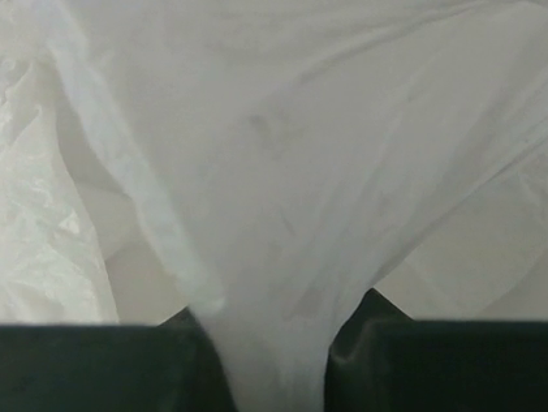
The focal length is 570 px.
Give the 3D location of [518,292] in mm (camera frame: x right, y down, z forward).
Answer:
(89, 31, 203)

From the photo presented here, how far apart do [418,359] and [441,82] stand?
16.5cm

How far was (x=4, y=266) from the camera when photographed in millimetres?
223

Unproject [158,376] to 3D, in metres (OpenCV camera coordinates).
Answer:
(-0.006, 0.009, 0.032)

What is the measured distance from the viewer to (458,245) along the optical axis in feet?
0.659

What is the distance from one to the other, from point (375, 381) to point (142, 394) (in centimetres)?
1.3

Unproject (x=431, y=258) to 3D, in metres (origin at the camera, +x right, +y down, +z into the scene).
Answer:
(0.057, 0.019, 0.202)

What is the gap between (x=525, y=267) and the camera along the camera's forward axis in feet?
0.656

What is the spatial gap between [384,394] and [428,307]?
0.590 feet

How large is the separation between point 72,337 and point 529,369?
0.086 ft

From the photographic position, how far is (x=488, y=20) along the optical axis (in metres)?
0.192

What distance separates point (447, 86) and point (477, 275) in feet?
0.227

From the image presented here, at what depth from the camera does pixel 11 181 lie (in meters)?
0.229

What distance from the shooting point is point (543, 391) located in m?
0.031

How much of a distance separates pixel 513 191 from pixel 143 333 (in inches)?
7.23

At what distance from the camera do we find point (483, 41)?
0.622 feet

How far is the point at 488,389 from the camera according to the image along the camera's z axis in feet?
0.102

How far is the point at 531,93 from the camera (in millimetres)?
187
